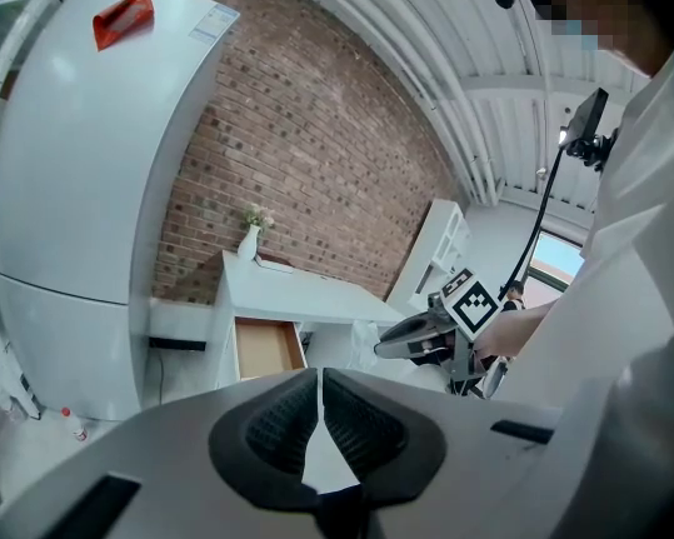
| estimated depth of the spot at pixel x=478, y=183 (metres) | 2.29 |
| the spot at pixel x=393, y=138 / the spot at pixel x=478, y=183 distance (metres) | 1.72 |
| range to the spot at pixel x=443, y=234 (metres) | 1.97 |
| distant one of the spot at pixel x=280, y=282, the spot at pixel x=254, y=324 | spot at pixel x=280, y=282 |
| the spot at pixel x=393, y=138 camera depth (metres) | 1.50 |
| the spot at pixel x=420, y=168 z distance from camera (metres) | 1.87 |
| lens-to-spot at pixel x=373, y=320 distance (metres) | 1.14 |
